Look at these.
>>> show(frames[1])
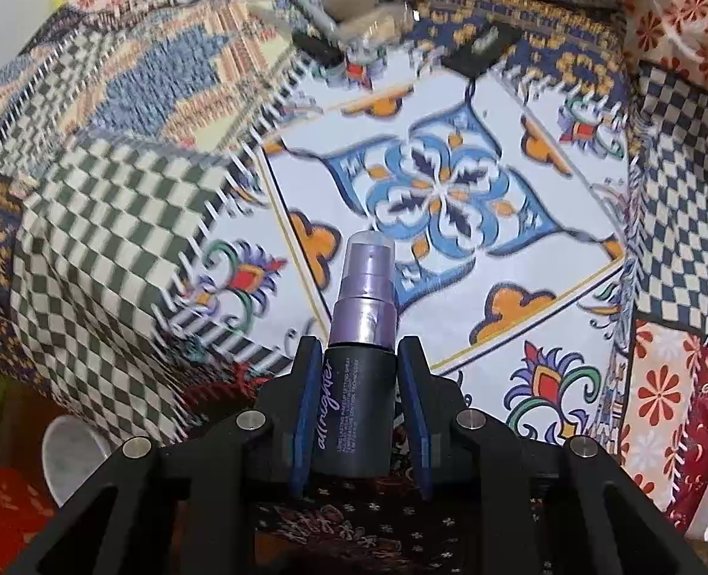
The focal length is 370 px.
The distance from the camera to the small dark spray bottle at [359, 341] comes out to 12.1 cm.
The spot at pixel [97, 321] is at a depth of 19.7 cm.
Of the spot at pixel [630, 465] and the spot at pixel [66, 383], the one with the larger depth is the spot at pixel [66, 383].
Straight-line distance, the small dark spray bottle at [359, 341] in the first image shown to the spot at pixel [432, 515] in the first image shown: 10.3 cm.
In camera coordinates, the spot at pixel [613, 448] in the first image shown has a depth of 16.5 cm.
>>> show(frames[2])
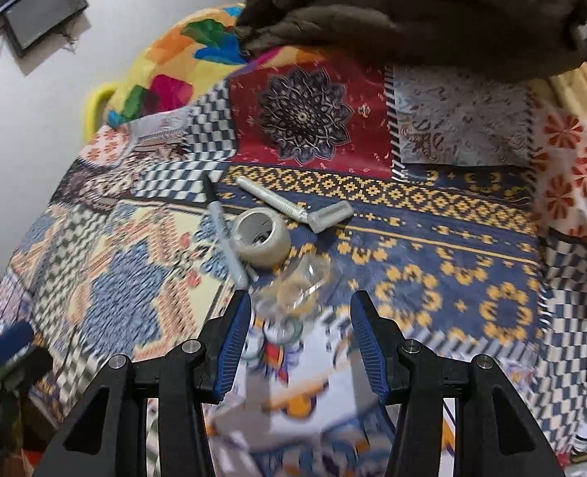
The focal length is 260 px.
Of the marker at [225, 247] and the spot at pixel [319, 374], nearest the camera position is the spot at pixel [319, 374].
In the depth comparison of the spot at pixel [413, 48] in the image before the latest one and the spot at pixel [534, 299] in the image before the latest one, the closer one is the spot at pixel [534, 299] in the image before the latest one.
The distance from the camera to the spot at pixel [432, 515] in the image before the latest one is 15.2 cm.
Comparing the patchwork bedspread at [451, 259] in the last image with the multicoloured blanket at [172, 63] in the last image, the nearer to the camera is the patchwork bedspread.
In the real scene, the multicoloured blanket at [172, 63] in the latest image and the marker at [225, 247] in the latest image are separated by 49.9 cm, point to point.
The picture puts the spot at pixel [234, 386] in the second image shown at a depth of 14.1 cm.
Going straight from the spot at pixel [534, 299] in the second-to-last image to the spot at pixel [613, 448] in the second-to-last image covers 11.8 cm.
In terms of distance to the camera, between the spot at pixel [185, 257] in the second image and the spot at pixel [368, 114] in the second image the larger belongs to the spot at pixel [368, 114] in the second image.
